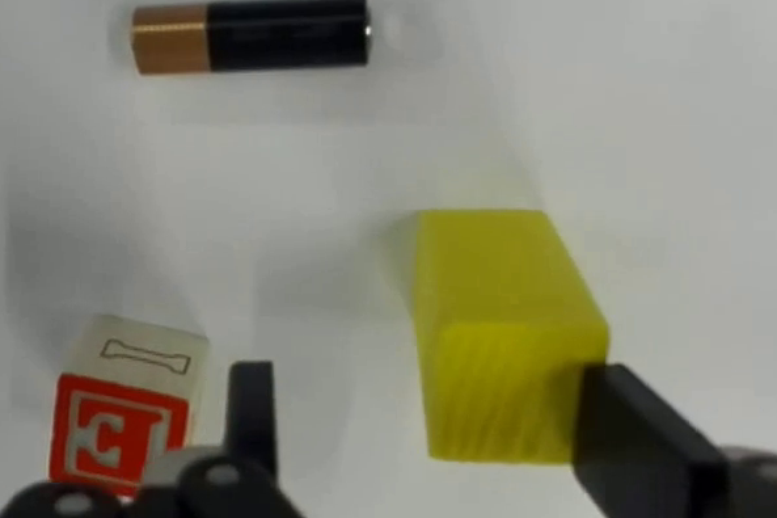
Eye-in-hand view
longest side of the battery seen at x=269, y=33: 5 cm
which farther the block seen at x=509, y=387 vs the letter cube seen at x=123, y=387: the letter cube
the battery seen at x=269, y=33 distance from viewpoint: 19 cm
